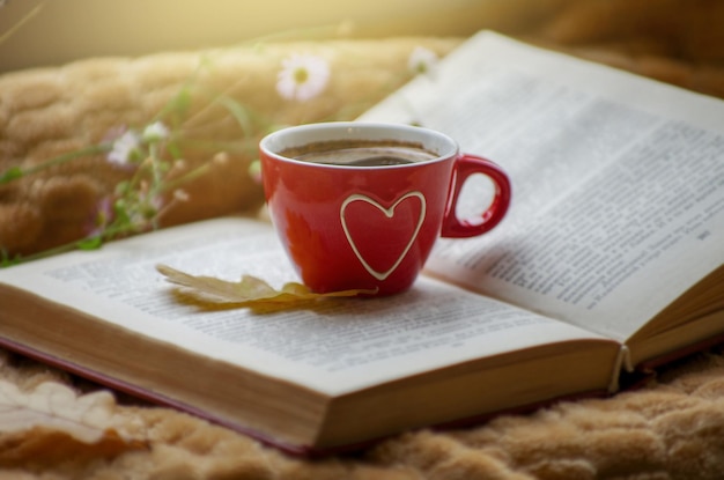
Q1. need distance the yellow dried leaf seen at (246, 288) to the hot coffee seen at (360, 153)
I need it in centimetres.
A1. approx 8 cm

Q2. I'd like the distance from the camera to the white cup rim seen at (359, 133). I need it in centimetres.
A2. It's 61 cm away.

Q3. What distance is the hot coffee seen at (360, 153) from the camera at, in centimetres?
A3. 61 cm from the camera.

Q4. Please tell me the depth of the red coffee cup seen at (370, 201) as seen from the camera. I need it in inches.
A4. Depth: 22 in.

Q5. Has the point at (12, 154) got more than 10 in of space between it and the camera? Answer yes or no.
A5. yes

